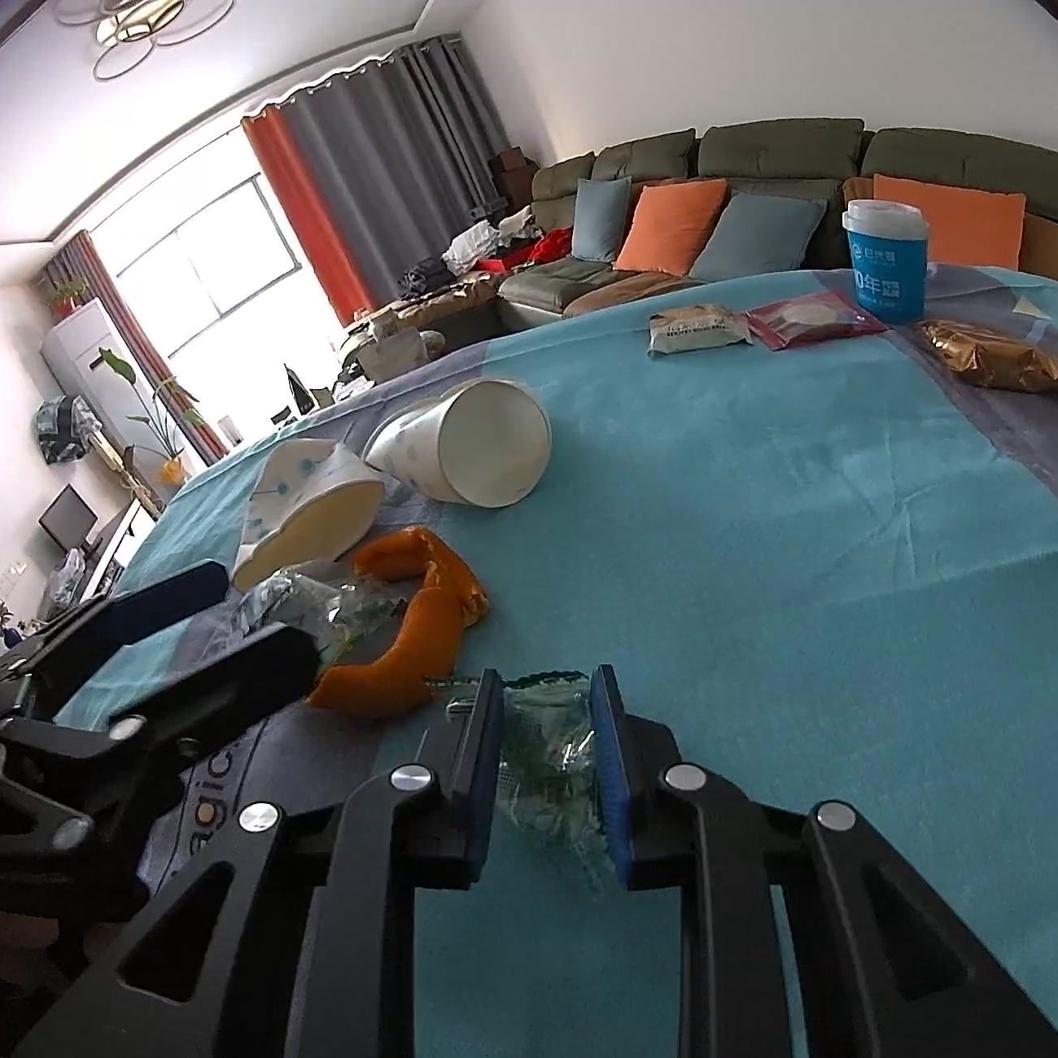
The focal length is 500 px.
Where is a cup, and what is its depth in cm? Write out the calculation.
Location: (478, 442)
Opposite edges: (434, 498), (498, 378)
Size in the image = √((498 - 434)² + (498 - 378)²) = 136 px
True size ≈ 5.6 cm
Distance = focal length · true size / size in the image = 500 · 5.6 / 136 = 20.6 cm
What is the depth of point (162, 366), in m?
2.67
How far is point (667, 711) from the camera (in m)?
0.13
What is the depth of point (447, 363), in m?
0.36
